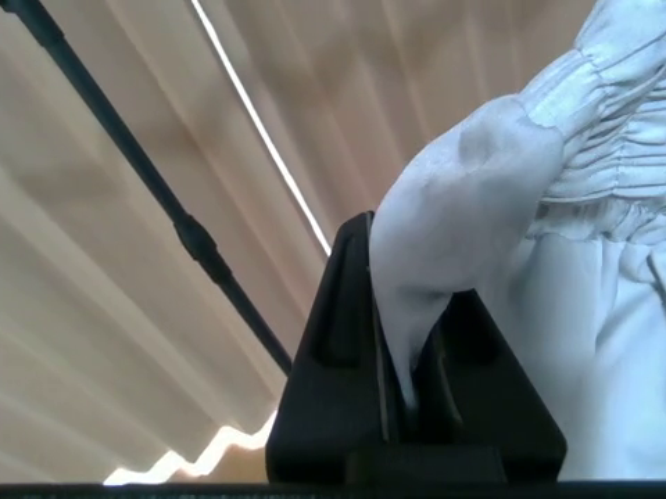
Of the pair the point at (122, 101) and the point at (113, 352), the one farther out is the point at (113, 352).
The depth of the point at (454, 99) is 785 mm.
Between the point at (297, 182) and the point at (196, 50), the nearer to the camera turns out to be the point at (196, 50).
